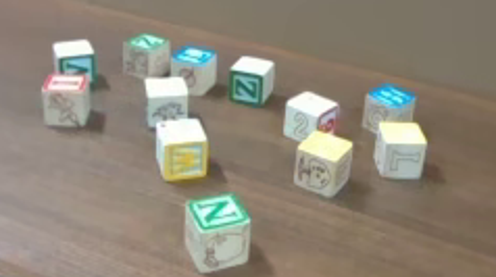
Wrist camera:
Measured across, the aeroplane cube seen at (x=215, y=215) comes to 3.5 centimetres.
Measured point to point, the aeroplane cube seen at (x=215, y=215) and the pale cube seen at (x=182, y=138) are 8.9 centimetres apart.
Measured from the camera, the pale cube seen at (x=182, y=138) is 45.3 centimetres away.
